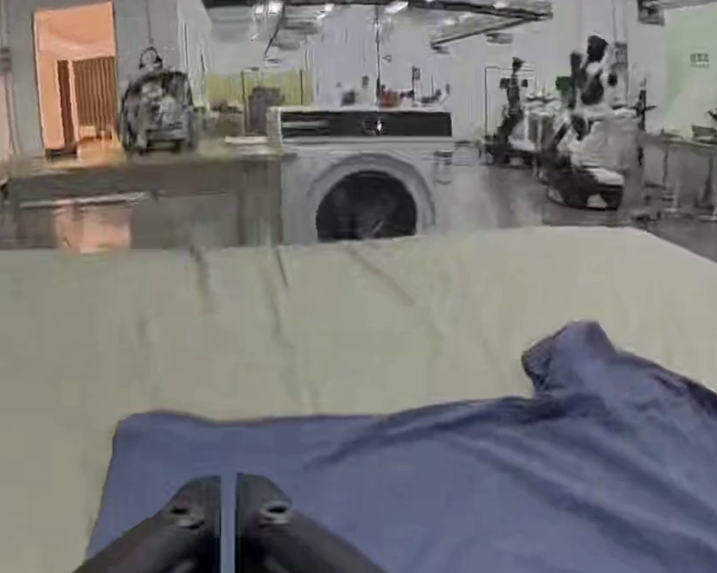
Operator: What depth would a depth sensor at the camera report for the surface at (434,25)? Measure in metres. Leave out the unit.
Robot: 7.2
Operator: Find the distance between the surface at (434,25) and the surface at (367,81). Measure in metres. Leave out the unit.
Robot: 1.5
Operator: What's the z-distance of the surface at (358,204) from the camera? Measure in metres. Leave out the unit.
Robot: 1.6
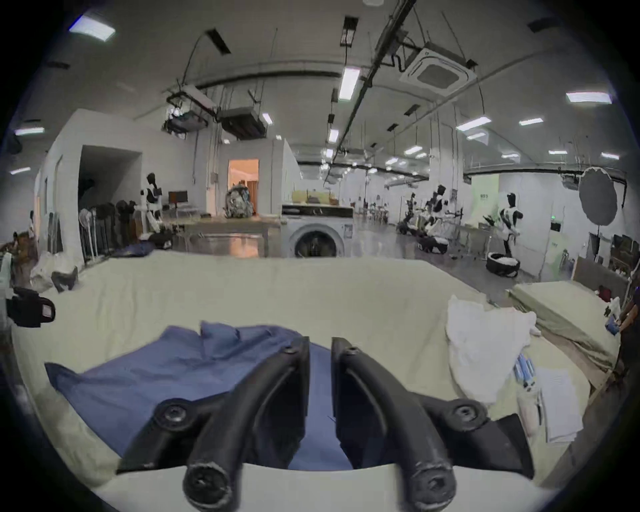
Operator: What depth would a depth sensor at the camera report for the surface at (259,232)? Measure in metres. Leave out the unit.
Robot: 1.4
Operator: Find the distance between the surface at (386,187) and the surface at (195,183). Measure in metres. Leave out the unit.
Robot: 7.1
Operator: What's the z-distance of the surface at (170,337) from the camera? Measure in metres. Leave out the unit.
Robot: 0.3
